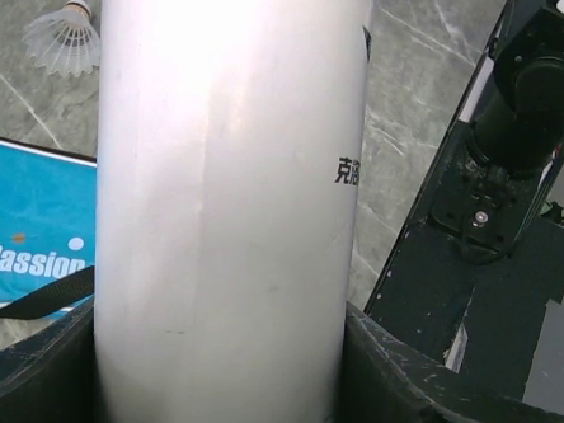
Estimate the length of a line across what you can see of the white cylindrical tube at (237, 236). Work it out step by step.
Actual span ~ 5.4 cm
Opposite edges: (97, 233), (351, 239)
Span in the image = sqrt((351 - 97)**2 + (239 - 233)**2) = 254 px
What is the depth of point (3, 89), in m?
0.446
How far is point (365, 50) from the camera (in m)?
0.106
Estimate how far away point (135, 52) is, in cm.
9.4
